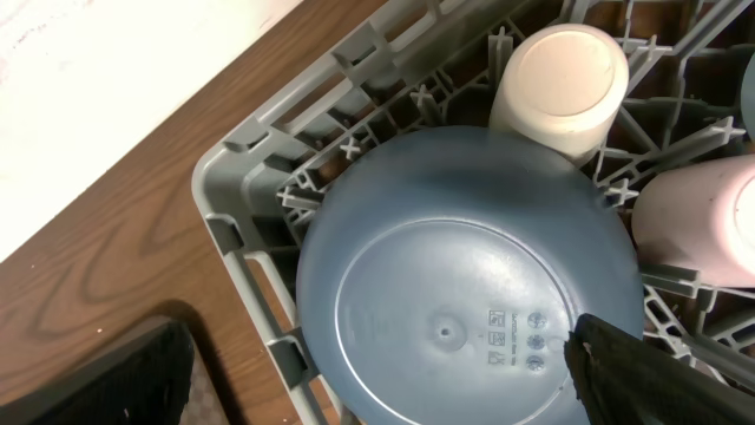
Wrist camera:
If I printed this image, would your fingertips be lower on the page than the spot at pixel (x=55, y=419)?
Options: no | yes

no

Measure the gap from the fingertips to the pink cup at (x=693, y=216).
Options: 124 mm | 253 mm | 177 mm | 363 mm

177 mm

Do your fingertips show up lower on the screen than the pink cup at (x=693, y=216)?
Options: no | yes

yes

